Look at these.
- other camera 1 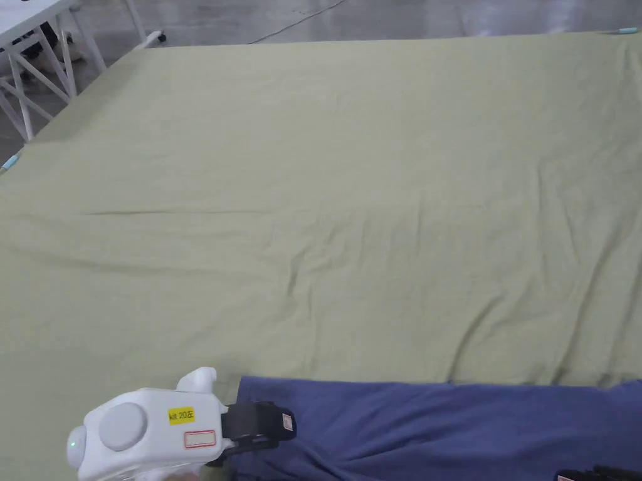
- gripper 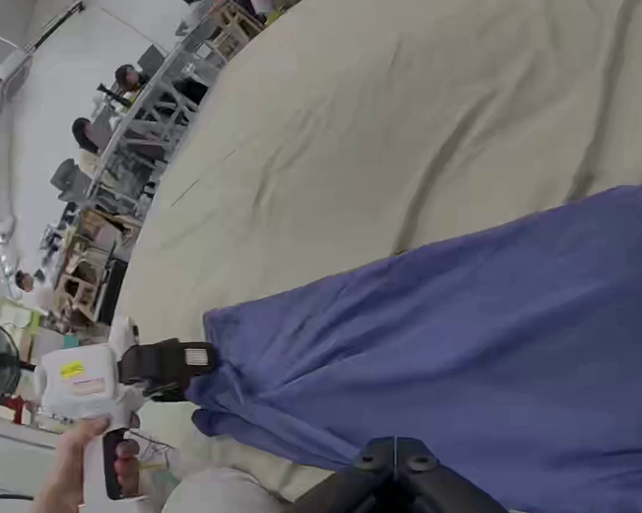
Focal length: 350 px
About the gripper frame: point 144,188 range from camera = 2744 millimetres
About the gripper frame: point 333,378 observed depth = 260 millimetres
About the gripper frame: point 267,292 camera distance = 391 millimetres
